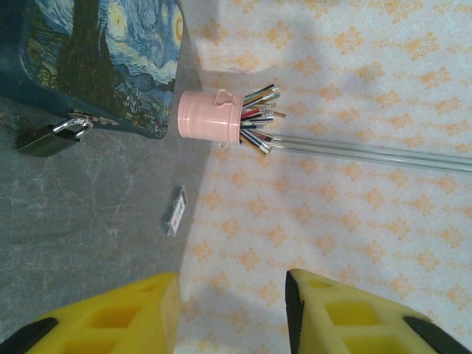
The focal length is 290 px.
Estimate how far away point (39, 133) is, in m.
0.203
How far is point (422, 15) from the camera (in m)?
0.453
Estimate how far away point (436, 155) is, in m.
0.776
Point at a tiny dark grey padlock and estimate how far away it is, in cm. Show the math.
Pixel: (49, 140)
Edge pixels: (20, 152), (91, 123)
Size in the image = √((91 − 20)² + (152 − 123)²) = 77 px
Physical size ≈ 5.4 cm
Depth = focal length × physical size / size in the image = 290 × 5.4 / 77 = 20.3 cm
